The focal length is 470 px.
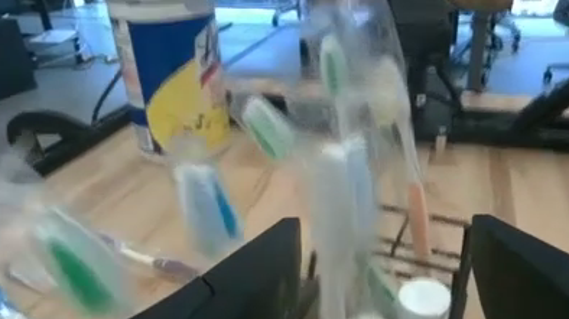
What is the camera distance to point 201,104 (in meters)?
0.513

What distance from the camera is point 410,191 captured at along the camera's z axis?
0.769ft

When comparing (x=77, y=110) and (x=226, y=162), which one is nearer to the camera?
(x=226, y=162)

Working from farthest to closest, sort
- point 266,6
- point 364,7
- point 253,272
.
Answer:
point 266,6 > point 364,7 > point 253,272

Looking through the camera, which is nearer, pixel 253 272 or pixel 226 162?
pixel 253 272

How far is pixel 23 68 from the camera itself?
3416 mm

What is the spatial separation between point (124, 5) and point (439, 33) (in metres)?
0.323

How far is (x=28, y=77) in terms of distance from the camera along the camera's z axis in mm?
3459

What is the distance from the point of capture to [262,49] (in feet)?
12.644

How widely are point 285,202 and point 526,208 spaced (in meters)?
0.230

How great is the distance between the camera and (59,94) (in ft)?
11.018

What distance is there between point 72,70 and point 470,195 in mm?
3940

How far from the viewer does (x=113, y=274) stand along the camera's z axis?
0.420 feet

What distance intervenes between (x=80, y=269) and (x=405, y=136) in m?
0.154

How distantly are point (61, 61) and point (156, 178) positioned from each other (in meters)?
4.020

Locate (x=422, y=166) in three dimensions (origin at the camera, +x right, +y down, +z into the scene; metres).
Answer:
(0.152, 0.008, 0.502)

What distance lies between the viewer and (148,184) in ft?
1.686

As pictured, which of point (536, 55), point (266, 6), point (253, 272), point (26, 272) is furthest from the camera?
point (266, 6)

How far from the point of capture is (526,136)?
511 millimetres

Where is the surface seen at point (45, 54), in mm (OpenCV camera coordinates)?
(-1927, -865, 4062)

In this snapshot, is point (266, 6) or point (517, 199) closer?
point (517, 199)

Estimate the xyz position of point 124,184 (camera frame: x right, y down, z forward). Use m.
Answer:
(-0.165, 0.025, 0.518)

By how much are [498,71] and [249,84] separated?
309.7 cm
